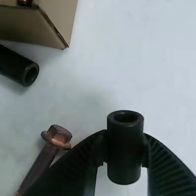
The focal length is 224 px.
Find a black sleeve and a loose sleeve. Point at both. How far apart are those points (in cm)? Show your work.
Black sleeve: at (125, 153), depth ~ 12.5 cm
Loose sleeve: at (8, 62), depth ~ 14.9 cm
Offset in the image plane ~ 9.5 cm
Depth offset = 14.9 - 12.5 = 2.4 cm
Straight-line distance = sqrt(offset in the image plane**2 + depth offset**2) = sqrt(9.5**2 + 2.4**2) = 9.8 cm
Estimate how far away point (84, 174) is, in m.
0.098
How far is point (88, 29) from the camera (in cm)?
17.1
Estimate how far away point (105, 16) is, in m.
0.171
